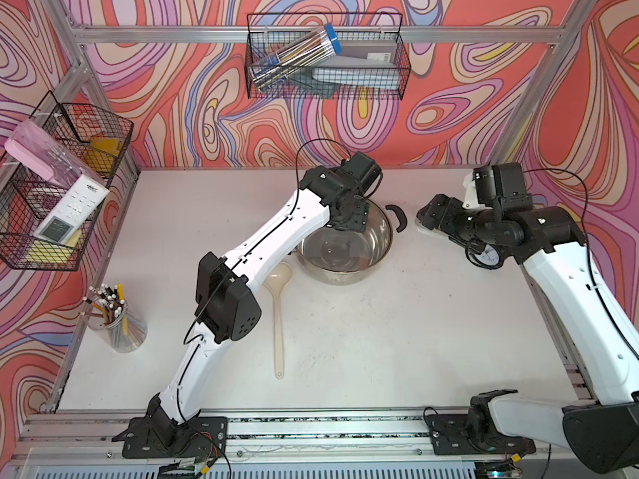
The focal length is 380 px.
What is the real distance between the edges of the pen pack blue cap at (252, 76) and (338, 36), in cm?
20.2
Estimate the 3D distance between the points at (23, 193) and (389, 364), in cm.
83.0
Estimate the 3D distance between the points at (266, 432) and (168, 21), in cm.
95.0
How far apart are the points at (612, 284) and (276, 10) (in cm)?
95.4
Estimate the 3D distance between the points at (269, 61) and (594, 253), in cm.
84.2
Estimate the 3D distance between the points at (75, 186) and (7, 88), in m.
0.247
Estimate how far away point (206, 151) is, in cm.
121.8
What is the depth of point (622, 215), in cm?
77.0
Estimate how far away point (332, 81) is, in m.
0.822
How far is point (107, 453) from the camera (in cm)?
72.9
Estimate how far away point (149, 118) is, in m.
1.118
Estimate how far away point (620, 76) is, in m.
0.770
